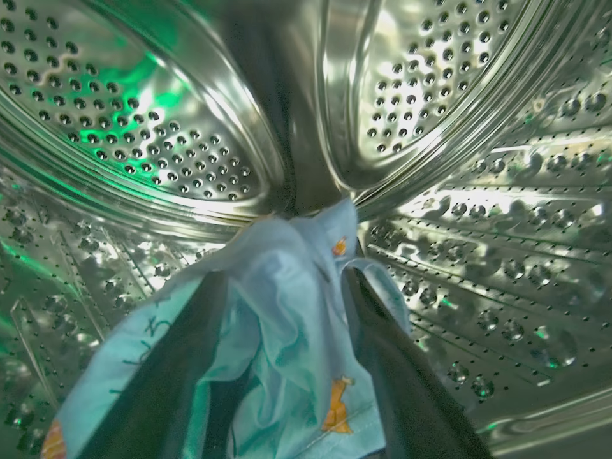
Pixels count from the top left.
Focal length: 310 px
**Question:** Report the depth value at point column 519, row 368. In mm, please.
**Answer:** That's 181 millimetres.

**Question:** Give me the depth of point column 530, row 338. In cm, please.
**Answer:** I'd say 18.5 centimetres.

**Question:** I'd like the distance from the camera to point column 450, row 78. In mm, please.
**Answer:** Estimated at 247 millimetres.

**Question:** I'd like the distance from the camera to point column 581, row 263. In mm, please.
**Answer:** I'd say 183 millimetres.

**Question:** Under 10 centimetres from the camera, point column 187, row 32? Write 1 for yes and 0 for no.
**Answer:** 0

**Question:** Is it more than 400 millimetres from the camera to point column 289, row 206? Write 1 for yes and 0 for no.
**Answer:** 0

